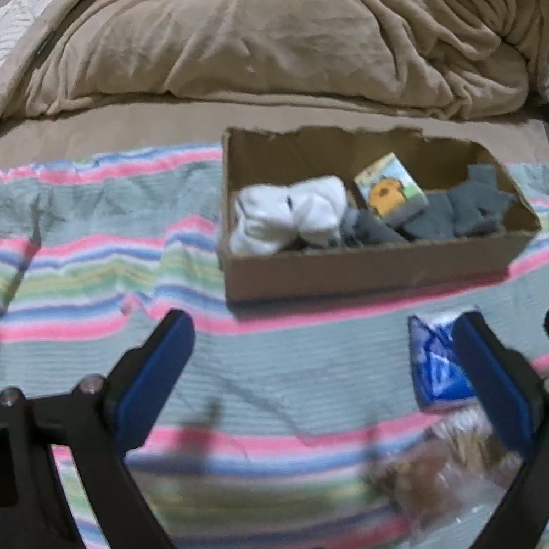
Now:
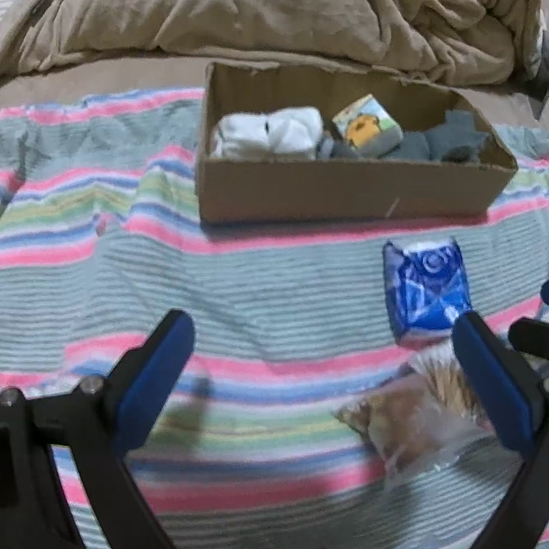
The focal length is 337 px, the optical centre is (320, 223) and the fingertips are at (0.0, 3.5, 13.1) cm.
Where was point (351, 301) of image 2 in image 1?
[378, 376]
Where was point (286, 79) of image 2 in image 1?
[305, 141]
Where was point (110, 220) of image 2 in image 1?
[135, 304]
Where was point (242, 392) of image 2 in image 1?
[276, 466]
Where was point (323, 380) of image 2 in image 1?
[351, 448]
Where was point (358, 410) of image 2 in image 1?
[384, 475]
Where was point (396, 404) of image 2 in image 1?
[420, 467]
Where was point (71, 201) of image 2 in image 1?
[92, 275]
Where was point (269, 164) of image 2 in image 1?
[297, 257]
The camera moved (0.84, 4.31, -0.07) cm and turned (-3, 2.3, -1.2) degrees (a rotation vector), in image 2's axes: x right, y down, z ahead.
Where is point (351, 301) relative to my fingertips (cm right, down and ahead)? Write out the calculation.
In image 1: (378, 376)
Lens distortion: too large to triangulate
Depth by eye ≈ 22.3 cm
Right of the camera = (x − centre x) × depth / focal length = (351 − 320) × 22.3 / 337 = 2.1 cm
Down from the camera = (y − centre y) × depth / focal length = (301 − 223) × 22.3 / 337 = 5.2 cm
From the fingertips = (right, down, depth) − fingertips = (2.1, 5.2, 22.3) − (0.0, 3.5, 13.1) = (2.1, 1.7, 9.2) cm
Between the fingers? no
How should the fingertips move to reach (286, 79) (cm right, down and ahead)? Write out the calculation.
In image 1: (305, 141)
Lens distortion: too large to triangulate
Depth by eye ≈ 27.8 cm
Right of the camera ≈ -3.0 cm
Down from the camera ≈ -12.8 cm
From the fingertips = (right, down, depth) − fingertips = (-3.0, -12.8, 27.8) − (0.0, 3.5, 13.1) = (-3.0, -16.3, 14.7) cm
Between the fingers? no
